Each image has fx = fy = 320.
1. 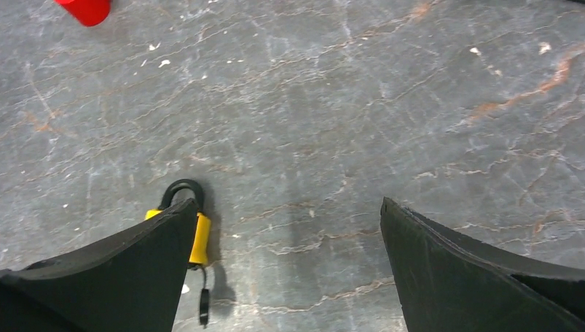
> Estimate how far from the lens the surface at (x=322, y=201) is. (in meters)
Roughly 0.232 m.
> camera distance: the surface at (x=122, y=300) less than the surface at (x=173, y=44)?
yes
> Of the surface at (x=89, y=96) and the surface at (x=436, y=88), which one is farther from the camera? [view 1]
The surface at (x=89, y=96), I'd say.
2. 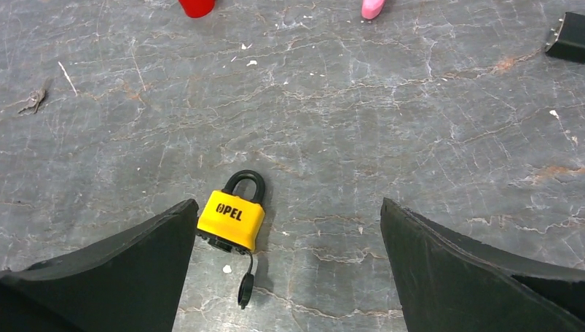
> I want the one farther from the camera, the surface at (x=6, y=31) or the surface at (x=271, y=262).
Looks like the surface at (x=6, y=31).
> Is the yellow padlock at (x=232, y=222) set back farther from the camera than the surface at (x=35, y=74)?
no
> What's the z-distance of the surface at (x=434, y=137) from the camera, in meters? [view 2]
I'd say 0.259 m.
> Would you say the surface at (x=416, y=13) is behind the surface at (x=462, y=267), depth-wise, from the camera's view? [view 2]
yes
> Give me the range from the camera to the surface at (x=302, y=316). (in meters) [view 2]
Estimated at 0.229 m.
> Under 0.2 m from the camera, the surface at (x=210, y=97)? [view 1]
no
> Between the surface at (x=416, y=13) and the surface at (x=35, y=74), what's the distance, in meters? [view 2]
Straight line: 0.446 m.
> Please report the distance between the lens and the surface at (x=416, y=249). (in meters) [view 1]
It's roughly 0.107 m from the lens.
